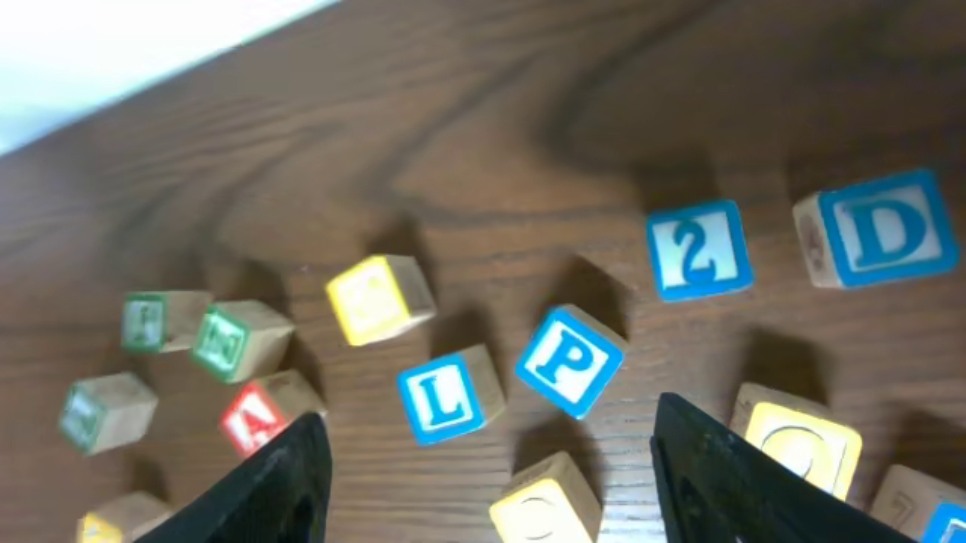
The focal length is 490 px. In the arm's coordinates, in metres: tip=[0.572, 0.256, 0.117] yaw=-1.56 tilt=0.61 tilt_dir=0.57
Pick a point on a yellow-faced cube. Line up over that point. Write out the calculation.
Yellow-faced cube: at (545, 512)
Going straight down, the gripper lands at: (564, 385)
Gap right in the picture: about -0.007 m
Gap up in the picture: about -0.046 m
Picture right, in the arm's axes = (cos(yaw), sin(yaw)) = (cos(-1.56), sin(-1.56)) = (0.011, -1.000)
Picture up, in the arm's axes = (-sin(yaw), cos(yaw)) = (1.000, 0.011)
Move = gap right * picture right + gap up * picture up = -0.007 * (0.011, -1.000) + (-0.046) * (1.000, 0.011) = (-0.046, 0.006) m
Goal = tip + move = (0.572, 0.256) + (-0.046, 0.006) = (0.526, 0.262) m
Length of the move = sqrt((-0.046)^2 + 0.006^2) = 0.046 m
Already lined up (within 0.02 m)? 0.046 >= 0.02, so no
